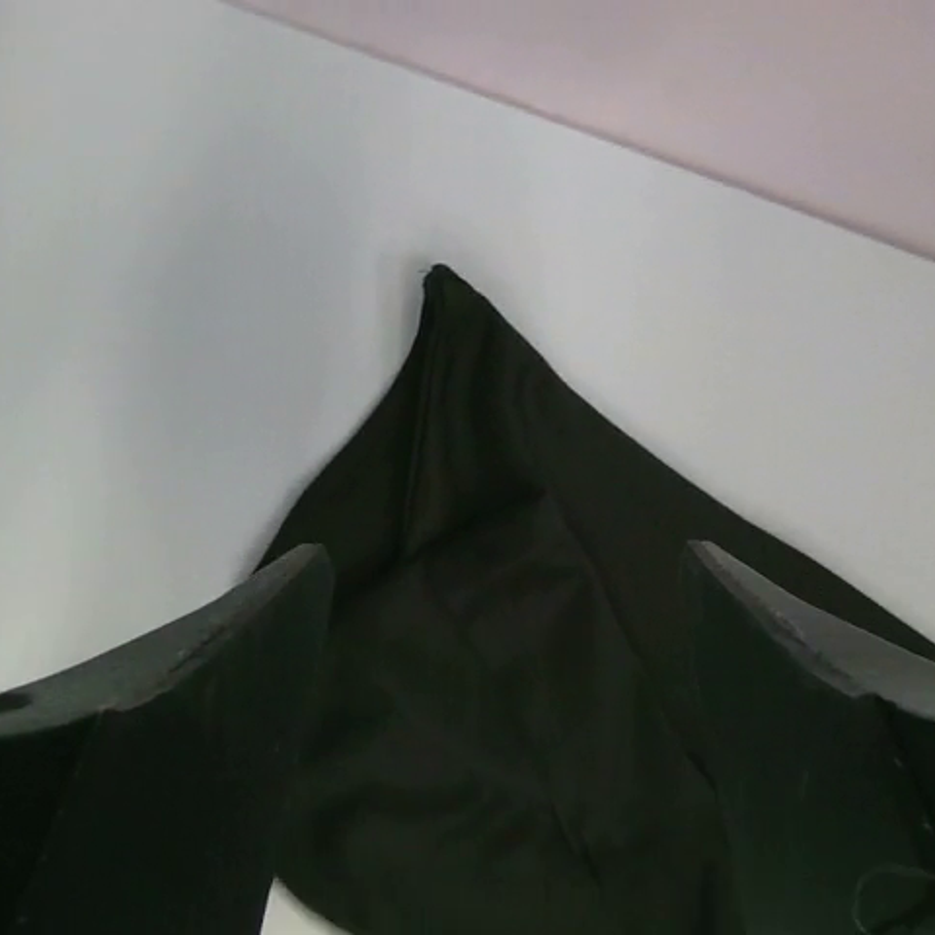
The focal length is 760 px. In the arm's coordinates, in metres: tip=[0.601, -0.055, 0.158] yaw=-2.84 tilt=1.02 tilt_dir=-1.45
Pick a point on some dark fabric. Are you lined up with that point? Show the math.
Dark fabric: at (507, 754)
Going straight down, the gripper lands at: (402, 561)
Gap right in the image: about 0.041 m
Gap up in the image: about -0.076 m
Image right, in the arm's axes = (cos(yaw), sin(yaw)) = (cos(-2.84), sin(-2.84)) = (-0.955, -0.297)
Image up, in the arm's axes = (-sin(yaw), cos(yaw)) = (0.297, -0.955)
Move = gap right * image right + gap up * image up = 0.041 * (-0.955, -0.297) + (-0.076) * (0.297, -0.955) = (-0.062, 0.060) m
New position = tip + move = (0.601, -0.055) + (-0.062, 0.060) = (0.539, 0.005) m
Length of the move = sqrt((-0.062)^2 + 0.060^2) = 0.086 m
Lined up (within 0.02 m)? 0.086 >= 0.02, so no
